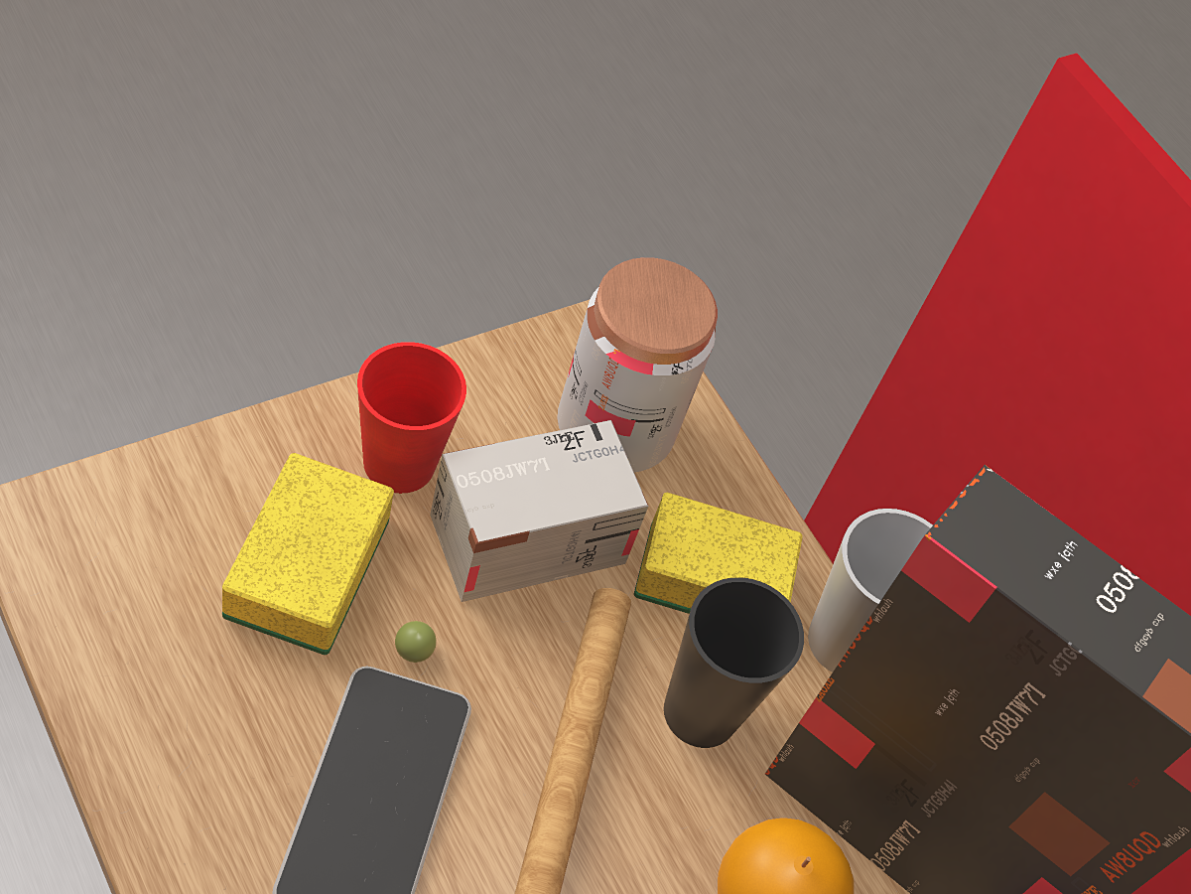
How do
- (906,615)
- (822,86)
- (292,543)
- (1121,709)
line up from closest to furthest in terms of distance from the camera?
(1121,709), (906,615), (292,543), (822,86)

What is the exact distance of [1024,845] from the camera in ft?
2.92

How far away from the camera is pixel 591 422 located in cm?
108.8

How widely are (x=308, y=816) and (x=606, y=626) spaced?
0.21 meters

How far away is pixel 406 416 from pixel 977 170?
5.993 ft

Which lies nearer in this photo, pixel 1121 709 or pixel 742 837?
pixel 1121 709

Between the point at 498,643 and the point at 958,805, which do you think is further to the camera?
the point at 498,643

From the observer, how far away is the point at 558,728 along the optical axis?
99.7cm

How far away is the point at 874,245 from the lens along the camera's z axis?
8.411 feet

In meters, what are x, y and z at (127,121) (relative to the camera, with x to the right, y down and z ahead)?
(-0.682, -0.473, 2.419)

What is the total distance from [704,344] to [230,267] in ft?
4.61

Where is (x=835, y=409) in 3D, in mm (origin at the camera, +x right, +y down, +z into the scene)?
(341, -53, 2364)

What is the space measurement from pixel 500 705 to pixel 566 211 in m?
1.56

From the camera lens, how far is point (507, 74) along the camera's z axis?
2.62 m

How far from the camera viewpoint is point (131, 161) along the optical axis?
2.38 m

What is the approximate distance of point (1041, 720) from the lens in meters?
0.82

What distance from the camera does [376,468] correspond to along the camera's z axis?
3.494ft

